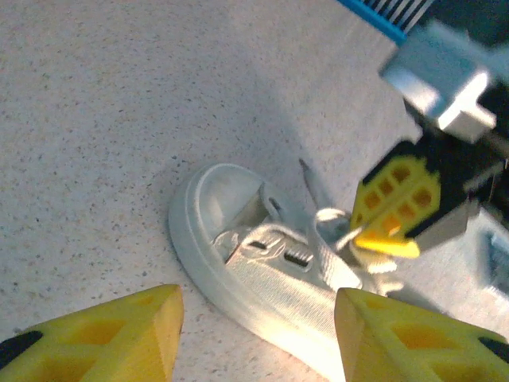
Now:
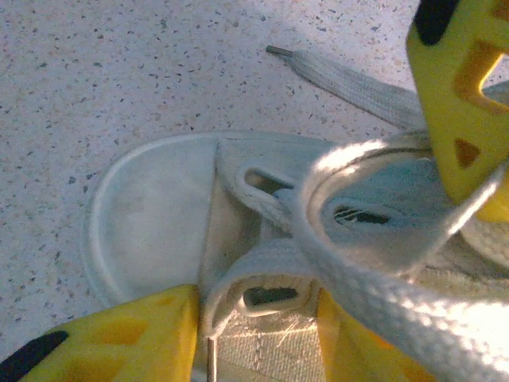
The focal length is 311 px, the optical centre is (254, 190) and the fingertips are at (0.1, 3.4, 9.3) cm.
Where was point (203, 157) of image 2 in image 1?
[255, 184]
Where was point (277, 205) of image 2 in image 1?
[276, 215]
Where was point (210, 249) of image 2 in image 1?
[243, 214]
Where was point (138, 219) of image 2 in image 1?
[223, 186]
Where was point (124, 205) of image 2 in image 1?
[219, 178]
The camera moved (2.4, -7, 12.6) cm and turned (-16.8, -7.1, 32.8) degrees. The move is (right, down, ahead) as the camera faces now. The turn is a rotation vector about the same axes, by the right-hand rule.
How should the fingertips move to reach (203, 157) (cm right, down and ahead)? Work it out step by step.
Same point in image 1: (255, 184)
Lens distortion: small
Corrected for the turn = (255, 184) rotated by (16.8, 7.1, -32.8) degrees = (263, 83)
Parallax in y = 83 - 157 = -74 px
Pixels from centre = 83 - 190 = -107 px
Depth = (focal length × move down - pixels from centre × move ahead) / parallax = (311 × (-7) - (-107) × 12.6) / (-74) = (-2177 - (-1348.2)) / (-74) = -828.8 / (-74) = 11.2 cm
Right of the camera = (x - centre x) × depth / focal length = (203 - 254) × 11.2 / 311 = -1.8 cm
Down from the camera = (y - centre y) × depth / focal length = (157 - 190) × 11.2 / 311 = -1.2 cm
Offset = (right, down, depth) - fingertips = (-1.8, -1.2, 11.2) - (0.1, 3.4, 9.3) = (-1.9, -4.6, 1.9) cm
Between the fingers? no
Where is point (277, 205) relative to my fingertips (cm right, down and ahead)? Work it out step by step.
Same point in image 1: (276, 215)
Lens distortion: small
Corrected for the turn = (276, 215) rotated by (16.8, 7.1, -32.8) degrees = (299, 99)
Parallax in y = 99 - 205 = -106 px
Pixels from centre = 99 - 190 = -91 px
Depth = (focal length × move down - pixels from centre × move ahead) / parallax = (311 × (-7) - (-91) × 12.6) / (-106) = (-2177 - (-1146.6)) / (-106) = -1030.4 / (-106) = 9.7 cm
Right of the camera = (x - centre x) × depth / focal length = (277 - 254) × 9.7 / 311 = 0.7 cm
Down from the camera = (y - centre y) × depth / focal length = (205 - 190) × 9.7 / 311 = 0.5 cm
Offset = (right, down, depth) - fingertips = (0.7, 0.5, 9.7) - (0.1, 3.4, 9.3) = (0.6, -2.9, 0.4) cm
Between the fingers? no
